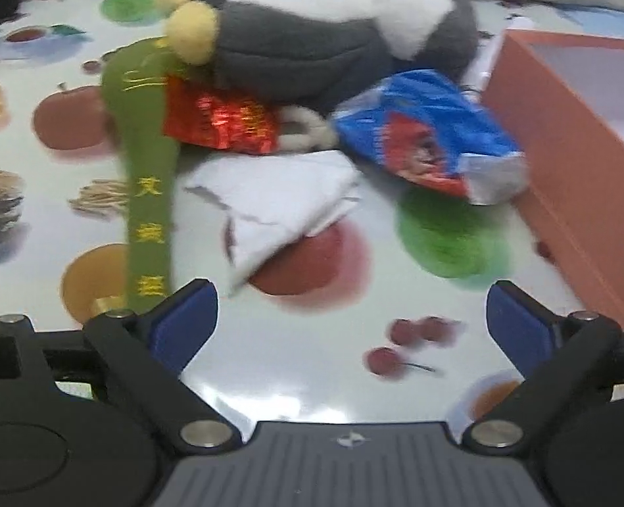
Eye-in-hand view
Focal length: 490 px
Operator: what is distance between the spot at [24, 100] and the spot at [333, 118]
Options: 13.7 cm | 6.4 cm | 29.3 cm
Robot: 29.3 cm
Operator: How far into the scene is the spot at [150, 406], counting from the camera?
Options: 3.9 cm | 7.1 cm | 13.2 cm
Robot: 7.1 cm
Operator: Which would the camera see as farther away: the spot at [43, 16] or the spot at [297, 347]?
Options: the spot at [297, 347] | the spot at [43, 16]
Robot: the spot at [43, 16]
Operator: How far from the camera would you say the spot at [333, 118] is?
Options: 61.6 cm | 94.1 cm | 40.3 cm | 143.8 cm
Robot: 40.3 cm
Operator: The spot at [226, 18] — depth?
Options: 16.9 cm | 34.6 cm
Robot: 34.6 cm
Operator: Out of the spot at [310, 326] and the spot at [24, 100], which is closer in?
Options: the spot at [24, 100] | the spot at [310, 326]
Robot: the spot at [310, 326]
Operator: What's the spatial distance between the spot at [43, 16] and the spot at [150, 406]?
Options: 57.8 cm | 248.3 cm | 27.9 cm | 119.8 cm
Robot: 57.8 cm
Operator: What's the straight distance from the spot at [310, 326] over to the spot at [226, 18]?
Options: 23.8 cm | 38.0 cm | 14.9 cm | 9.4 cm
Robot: 23.8 cm
